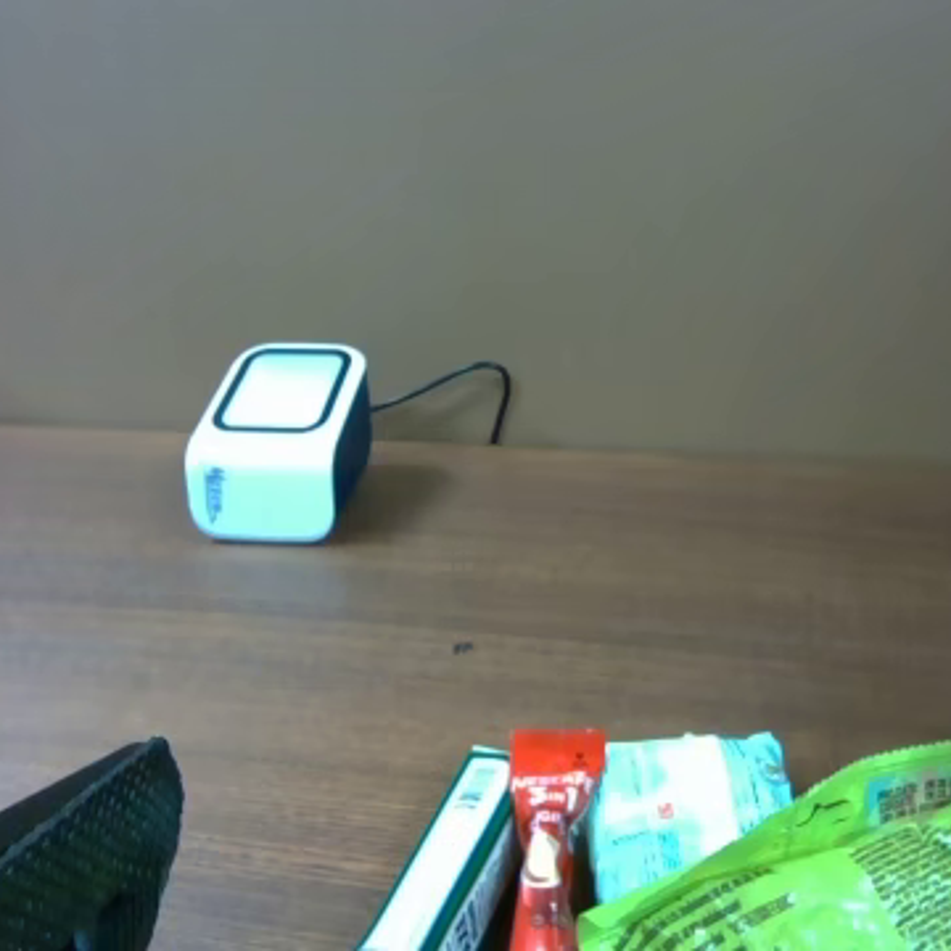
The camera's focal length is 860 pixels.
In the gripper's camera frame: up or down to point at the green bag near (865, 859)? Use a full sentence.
As shown by the wrist cam, the gripper reaches the green bag near (865, 859) in aim by moving down.
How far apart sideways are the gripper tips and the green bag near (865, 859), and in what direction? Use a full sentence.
The lateral shift required before the jaws line up with the green bag near (865, 859) is 75 mm right.
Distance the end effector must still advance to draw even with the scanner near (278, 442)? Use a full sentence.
Along the gripper's pointing direction, the scanner near (278, 442) lies ahead of the fingertips by 385 mm.
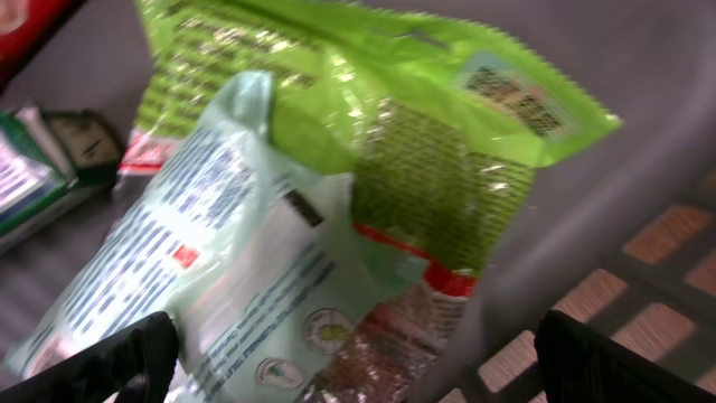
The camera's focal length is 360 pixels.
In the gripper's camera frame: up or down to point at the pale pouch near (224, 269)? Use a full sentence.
As shown by the wrist cam, the gripper reaches the pale pouch near (224, 269) in aim by moving up.
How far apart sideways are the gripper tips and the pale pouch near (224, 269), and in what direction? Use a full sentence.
The lateral shift required before the jaws line up with the pale pouch near (224, 269) is 33 mm left.
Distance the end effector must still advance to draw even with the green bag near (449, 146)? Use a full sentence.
Along the gripper's pointing direction, the green bag near (449, 146) lies ahead of the fingertips by 28 mm.
